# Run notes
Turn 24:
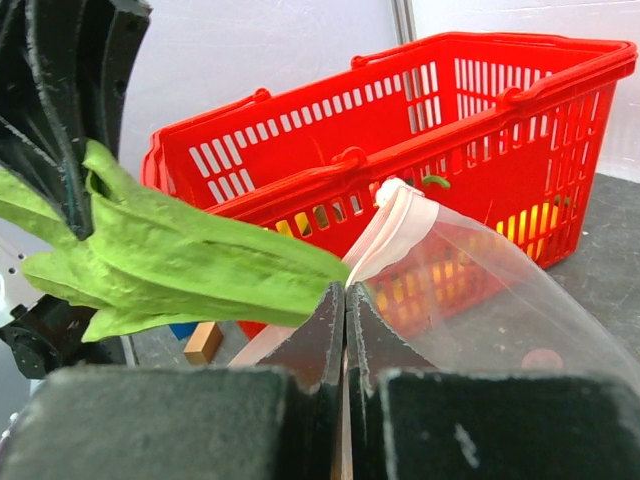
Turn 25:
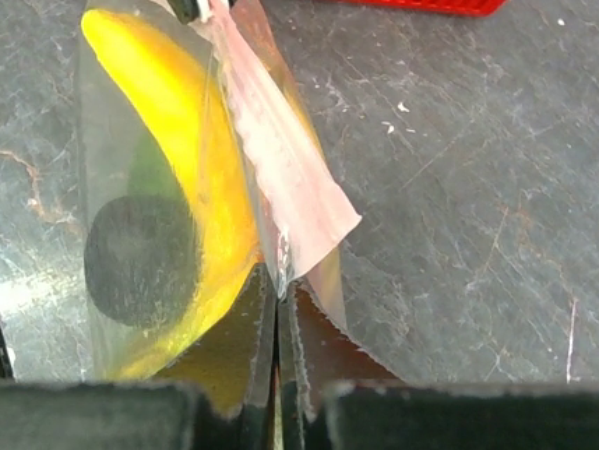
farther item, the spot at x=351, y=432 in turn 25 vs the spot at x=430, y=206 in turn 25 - The spot at x=430, y=206 in turn 25
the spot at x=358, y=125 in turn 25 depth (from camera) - 50.4 centimetres
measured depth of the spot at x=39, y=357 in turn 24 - 45.3 centimetres
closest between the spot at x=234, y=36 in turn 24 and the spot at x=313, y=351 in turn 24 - The spot at x=313, y=351 in turn 24
